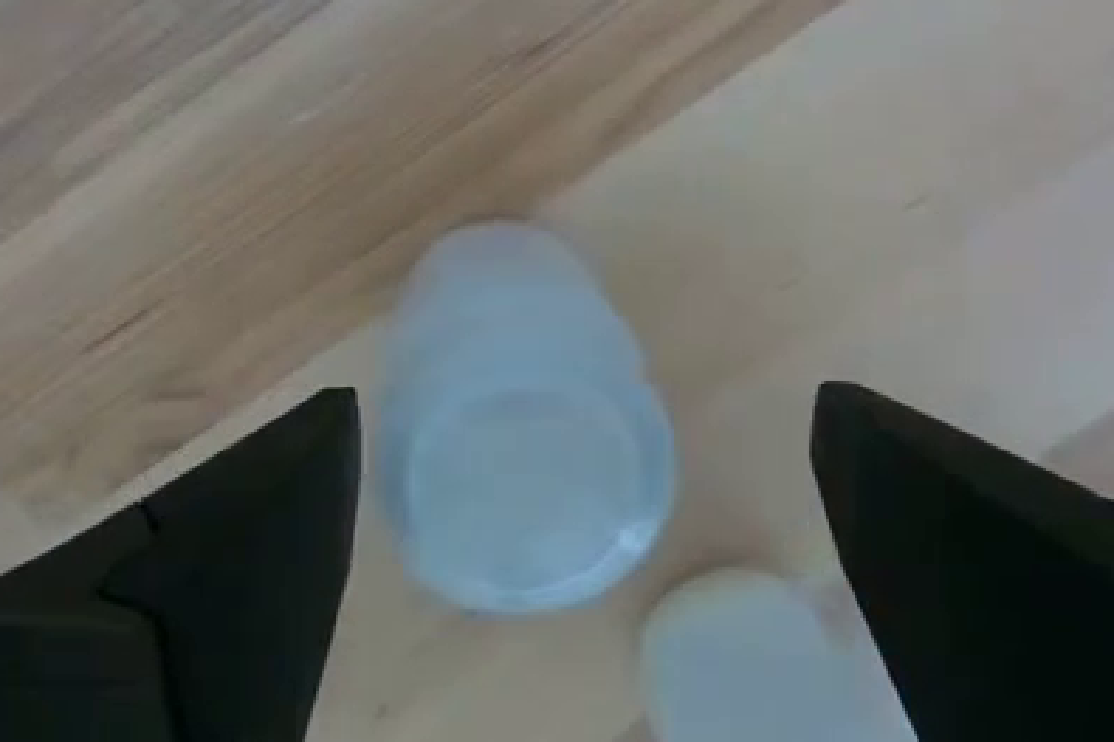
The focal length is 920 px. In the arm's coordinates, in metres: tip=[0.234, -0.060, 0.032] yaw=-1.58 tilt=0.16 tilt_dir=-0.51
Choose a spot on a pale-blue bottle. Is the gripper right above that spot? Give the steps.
Pale-blue bottle: pixel (523, 461)
Going straight down, the gripper lands at: (587, 428)
Gap right in the image: about -0.010 m
Gap up in the image: about 0.006 m, ignoring height (the point only appears below the landing spot because of the viewpoint)
Image right, in the arm's axes = (cos(yaw), sin(yaw)) = (cos(-1.58), sin(-1.58)) = (-0.009, -1.000)
Image up, in the arm's axes = (-sin(yaw), cos(yaw)) = (1.000, -0.009)
Move = gap right * image right + gap up * image up = -0.010 * (-0.009, -1.000) + 0.006 * (1.000, -0.009) = (0.006, 0.010) m
New position = tip + move = (0.234, -0.060) + (0.006, 0.010) = (0.240, -0.050) m
Length of the move = sqrt(0.006^2 + 0.010^2) = 0.012 m
Lined up (within 0.02 m)? 0.012 < 0.02, so yes
